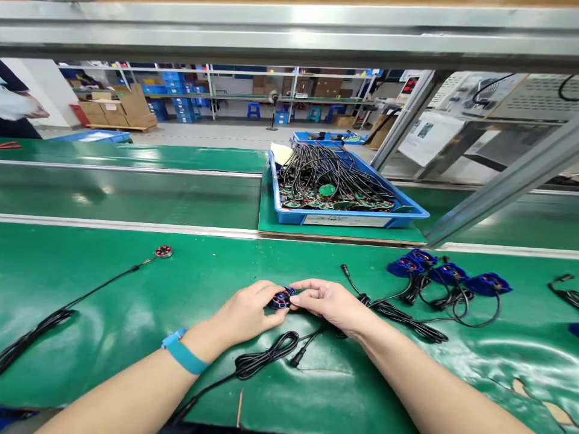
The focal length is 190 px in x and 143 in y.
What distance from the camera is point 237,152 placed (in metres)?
1.02

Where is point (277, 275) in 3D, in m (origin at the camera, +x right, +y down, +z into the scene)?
(-0.030, 0.173, 0.426)

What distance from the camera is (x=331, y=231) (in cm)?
53.1

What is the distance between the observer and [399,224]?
564 millimetres

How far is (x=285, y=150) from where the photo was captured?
0.83 metres

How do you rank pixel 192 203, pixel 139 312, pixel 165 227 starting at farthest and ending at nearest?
pixel 192 203 > pixel 165 227 > pixel 139 312

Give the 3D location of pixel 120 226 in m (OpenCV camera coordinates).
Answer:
(-0.494, 0.037, 0.473)

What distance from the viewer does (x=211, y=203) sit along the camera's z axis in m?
0.63

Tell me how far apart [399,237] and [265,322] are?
43.7 centimetres

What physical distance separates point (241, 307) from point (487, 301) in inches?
20.94

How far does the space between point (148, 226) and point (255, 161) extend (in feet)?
2.47

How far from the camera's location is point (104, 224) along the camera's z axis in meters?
0.48

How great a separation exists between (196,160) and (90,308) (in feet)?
3.15

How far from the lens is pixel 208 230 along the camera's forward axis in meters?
0.51

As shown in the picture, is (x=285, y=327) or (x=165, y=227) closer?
(x=285, y=327)

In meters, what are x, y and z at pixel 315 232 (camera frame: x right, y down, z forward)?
(0.064, 0.054, 0.522)

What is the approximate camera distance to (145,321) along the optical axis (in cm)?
29.7

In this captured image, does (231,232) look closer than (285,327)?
No

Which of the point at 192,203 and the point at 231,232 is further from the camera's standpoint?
the point at 192,203

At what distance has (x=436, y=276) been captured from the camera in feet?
1.66

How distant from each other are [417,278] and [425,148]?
2.537ft

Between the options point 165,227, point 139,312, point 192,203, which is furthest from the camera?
point 192,203

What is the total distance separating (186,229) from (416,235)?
63.7 centimetres
